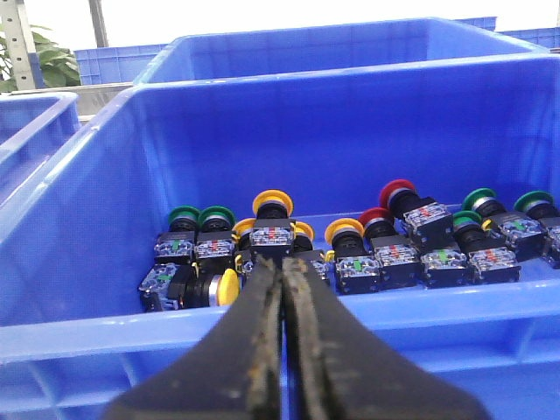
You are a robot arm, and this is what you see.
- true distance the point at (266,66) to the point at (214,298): 479 millimeters
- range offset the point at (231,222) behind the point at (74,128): 68 millimeters
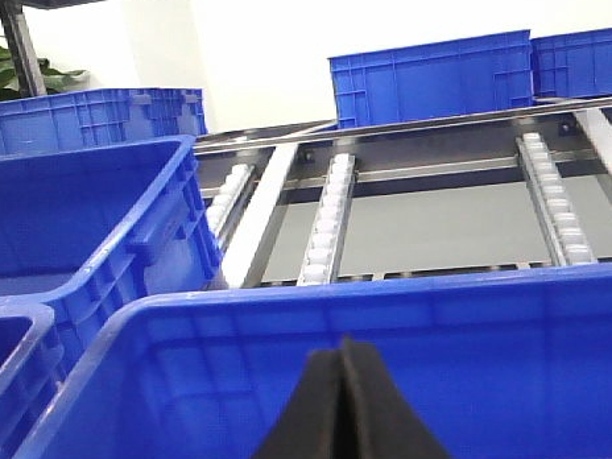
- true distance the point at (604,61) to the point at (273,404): 1535 millimeters
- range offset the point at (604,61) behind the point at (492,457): 1187 millimeters
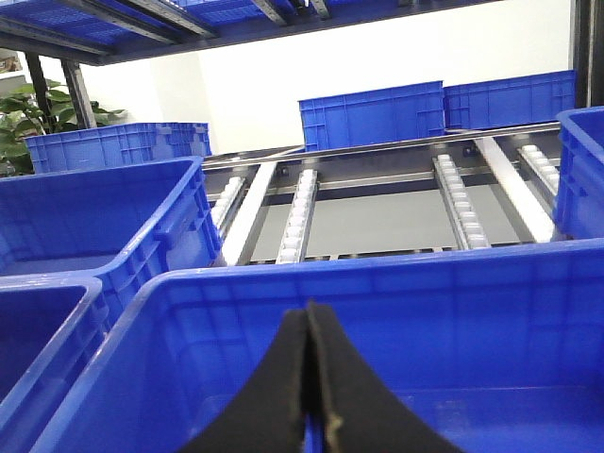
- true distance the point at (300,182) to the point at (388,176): 214 millimeters
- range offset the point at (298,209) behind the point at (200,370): 416 millimeters
